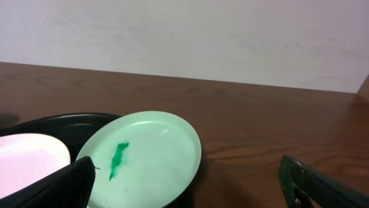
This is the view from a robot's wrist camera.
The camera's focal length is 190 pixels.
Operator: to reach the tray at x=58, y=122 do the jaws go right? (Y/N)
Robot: N
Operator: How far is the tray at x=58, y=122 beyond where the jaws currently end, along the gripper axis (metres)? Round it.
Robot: That'd be 0.22 m.
